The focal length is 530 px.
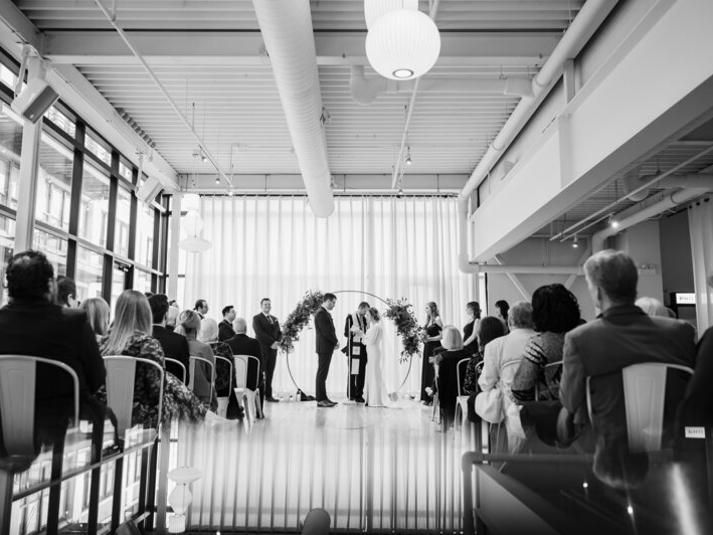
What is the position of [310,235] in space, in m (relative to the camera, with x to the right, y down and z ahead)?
(-0.93, -0.63, 10.63)

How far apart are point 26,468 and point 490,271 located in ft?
32.7

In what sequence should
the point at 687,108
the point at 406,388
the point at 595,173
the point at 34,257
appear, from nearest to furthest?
the point at 34,257 → the point at 687,108 → the point at 595,173 → the point at 406,388

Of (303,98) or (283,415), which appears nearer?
(303,98)

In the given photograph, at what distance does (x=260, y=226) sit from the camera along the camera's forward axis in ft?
34.8

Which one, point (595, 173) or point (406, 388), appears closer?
point (595, 173)

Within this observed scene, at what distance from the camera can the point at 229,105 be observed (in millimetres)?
7336

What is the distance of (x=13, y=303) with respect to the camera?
2213mm

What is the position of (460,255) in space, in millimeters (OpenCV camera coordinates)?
(1993, -222, 10315)

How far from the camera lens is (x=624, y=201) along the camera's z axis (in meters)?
9.44

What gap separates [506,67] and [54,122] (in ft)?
18.3

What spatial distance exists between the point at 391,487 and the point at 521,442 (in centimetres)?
120

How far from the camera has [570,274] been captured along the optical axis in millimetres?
11467

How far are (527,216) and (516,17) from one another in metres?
2.40

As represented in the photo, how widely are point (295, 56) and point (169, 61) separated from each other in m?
1.80

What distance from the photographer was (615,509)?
105cm

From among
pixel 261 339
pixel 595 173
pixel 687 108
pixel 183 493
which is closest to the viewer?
pixel 183 493

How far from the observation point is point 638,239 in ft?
35.4

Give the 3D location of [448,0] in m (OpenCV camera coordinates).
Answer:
(0.86, -2.52, 5.04)

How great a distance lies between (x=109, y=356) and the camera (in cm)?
269

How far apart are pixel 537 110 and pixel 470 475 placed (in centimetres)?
691

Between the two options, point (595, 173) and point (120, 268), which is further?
point (120, 268)

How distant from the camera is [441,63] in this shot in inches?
221
